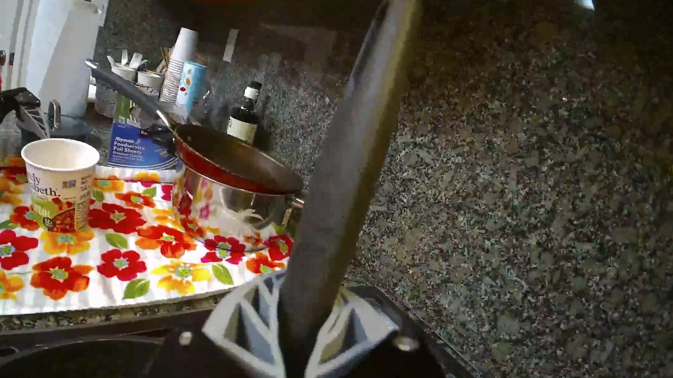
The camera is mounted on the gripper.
Splitting the image down the middle, would the left piece hold less or more of the paper cup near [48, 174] than the right piece?
A: more
B: less
=> A: more
If this photo were flipped top-to-bottom, on which side of centre would the paper cup be: left or right?
A: right
B: left
=> B: left
